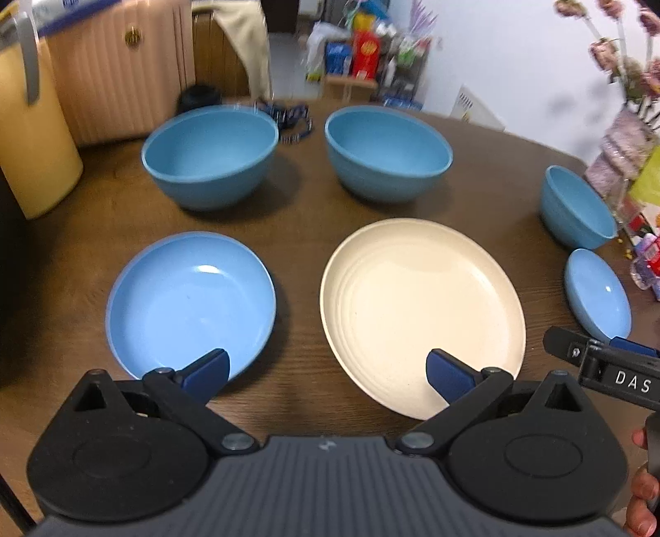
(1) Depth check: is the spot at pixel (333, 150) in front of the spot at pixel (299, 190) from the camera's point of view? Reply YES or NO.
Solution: YES
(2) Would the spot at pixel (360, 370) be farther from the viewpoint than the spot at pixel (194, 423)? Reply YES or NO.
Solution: YES
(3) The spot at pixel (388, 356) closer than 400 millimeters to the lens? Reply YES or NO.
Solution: YES
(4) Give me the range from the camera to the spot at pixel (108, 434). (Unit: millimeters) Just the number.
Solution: 50
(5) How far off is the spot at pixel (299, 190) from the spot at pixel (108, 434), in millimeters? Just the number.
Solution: 347
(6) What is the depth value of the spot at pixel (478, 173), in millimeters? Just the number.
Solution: 454
